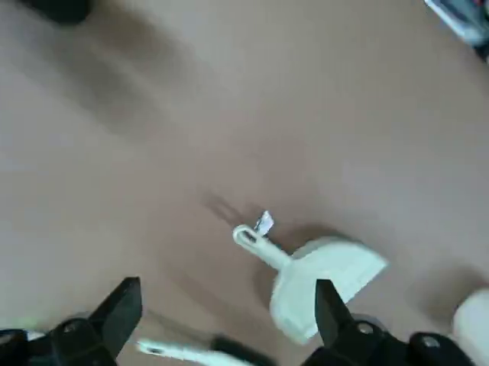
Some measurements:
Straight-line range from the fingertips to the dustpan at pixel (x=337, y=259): 18 in.
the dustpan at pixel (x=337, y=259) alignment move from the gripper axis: Right: 7 in, then down: 5 in.
